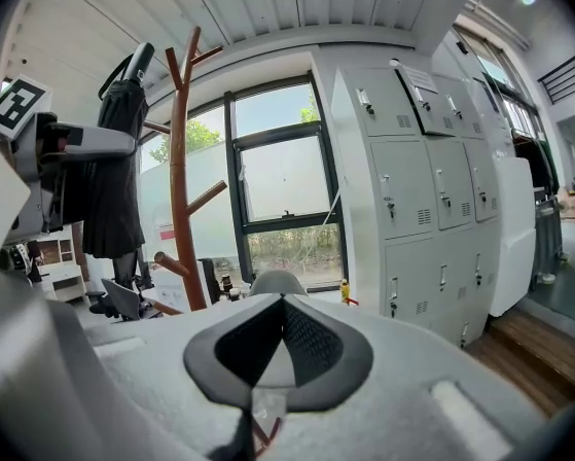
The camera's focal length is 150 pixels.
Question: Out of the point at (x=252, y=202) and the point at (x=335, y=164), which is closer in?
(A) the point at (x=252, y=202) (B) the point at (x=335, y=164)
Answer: (B)

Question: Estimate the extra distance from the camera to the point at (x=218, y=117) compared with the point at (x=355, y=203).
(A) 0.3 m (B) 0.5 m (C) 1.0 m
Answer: (B)

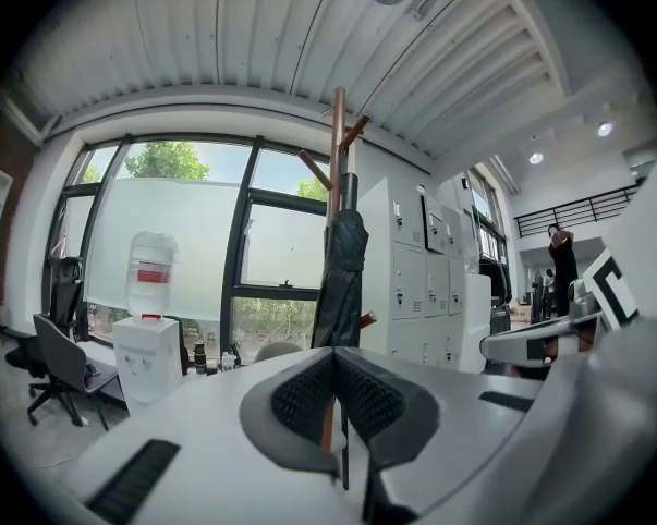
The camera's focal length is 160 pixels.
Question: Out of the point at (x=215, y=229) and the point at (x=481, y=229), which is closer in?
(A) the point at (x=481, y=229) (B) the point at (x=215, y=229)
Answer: (B)

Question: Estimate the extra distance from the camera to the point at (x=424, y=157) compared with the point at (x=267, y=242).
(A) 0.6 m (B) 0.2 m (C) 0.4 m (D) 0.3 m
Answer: (C)

